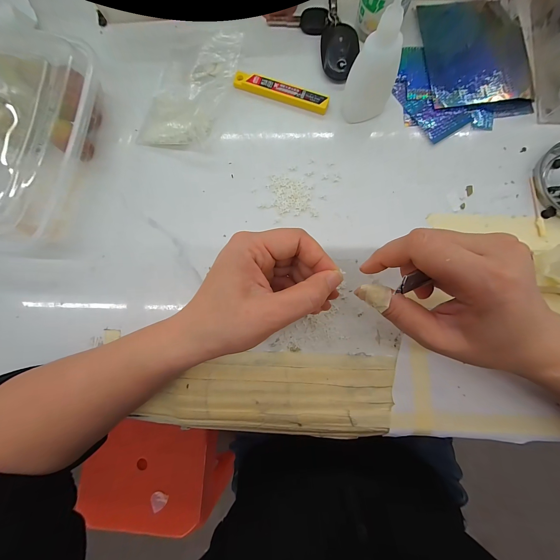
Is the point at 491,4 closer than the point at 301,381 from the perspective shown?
No

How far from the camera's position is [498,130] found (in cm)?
23.4

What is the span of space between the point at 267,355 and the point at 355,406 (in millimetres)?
88

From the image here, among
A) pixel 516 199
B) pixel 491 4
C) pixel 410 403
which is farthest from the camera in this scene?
pixel 491 4

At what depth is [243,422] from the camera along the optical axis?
21.7 cm

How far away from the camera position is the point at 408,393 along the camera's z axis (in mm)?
207

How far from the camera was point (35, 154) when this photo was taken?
8.19 inches

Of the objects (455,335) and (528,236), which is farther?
(528,236)

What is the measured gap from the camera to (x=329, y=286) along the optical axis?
15.8 centimetres

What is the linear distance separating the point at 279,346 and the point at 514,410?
0.215 metres

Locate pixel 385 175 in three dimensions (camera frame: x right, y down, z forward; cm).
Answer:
(10.5, -10.4, 23.5)

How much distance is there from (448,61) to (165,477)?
0.814m

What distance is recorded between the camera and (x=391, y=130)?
0.239 m

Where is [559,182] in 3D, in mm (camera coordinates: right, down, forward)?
(267, -93, 225)

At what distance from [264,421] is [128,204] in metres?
0.250

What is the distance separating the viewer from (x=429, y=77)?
0.239m

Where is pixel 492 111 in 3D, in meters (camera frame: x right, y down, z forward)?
(0.212, -0.168, 0.235)

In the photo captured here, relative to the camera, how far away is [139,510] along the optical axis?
0.474 m

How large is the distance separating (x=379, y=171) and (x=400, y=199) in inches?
1.37

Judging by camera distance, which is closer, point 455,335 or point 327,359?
point 455,335

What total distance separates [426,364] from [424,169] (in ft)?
0.613

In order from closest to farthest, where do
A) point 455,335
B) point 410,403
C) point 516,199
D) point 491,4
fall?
point 455,335
point 410,403
point 516,199
point 491,4

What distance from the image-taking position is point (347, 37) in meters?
0.238
